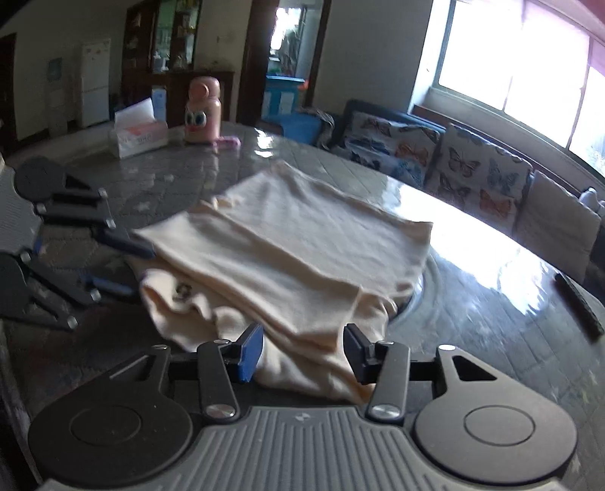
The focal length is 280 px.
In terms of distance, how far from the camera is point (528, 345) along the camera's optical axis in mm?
250

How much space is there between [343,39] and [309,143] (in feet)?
3.287

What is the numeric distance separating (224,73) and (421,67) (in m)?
1.856

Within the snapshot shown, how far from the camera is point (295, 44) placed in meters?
3.272

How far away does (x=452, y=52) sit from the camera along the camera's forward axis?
5.780 ft

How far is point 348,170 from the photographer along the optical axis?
0.560m

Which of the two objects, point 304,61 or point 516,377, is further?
point 304,61

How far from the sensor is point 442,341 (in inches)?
9.64

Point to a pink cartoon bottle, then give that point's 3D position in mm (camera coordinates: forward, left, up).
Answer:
(202,110), at (517, 214, 328)

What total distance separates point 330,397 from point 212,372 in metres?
0.129

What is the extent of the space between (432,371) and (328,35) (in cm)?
242.6

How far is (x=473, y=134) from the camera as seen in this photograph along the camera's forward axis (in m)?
1.369

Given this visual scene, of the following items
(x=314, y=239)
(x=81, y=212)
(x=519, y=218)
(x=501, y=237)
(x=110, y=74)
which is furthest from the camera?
(x=110, y=74)

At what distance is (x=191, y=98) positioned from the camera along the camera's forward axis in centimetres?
50.4

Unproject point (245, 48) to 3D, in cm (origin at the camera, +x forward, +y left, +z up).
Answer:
(210.3, 54.0, 206.2)

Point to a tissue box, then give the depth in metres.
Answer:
(138,132), 0.467 metres

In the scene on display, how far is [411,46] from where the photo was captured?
1423 millimetres

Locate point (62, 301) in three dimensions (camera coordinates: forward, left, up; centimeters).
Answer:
(14.0, 16.4, -2.7)

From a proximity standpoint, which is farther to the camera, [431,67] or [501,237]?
[431,67]
